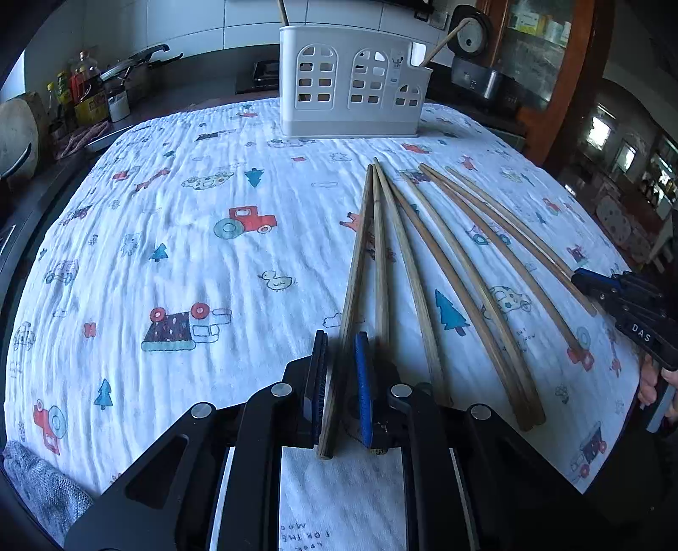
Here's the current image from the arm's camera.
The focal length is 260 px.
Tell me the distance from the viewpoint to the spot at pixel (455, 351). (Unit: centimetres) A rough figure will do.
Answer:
approximately 13 centimetres
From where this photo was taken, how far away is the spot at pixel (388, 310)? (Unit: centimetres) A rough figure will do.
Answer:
approximately 14 centimetres
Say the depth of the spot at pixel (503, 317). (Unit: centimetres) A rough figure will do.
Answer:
approximately 14 centimetres
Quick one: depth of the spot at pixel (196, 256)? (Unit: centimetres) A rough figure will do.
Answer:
approximately 15 centimetres
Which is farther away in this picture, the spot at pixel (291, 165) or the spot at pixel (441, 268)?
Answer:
the spot at pixel (291, 165)
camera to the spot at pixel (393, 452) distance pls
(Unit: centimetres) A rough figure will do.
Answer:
approximately 10 centimetres
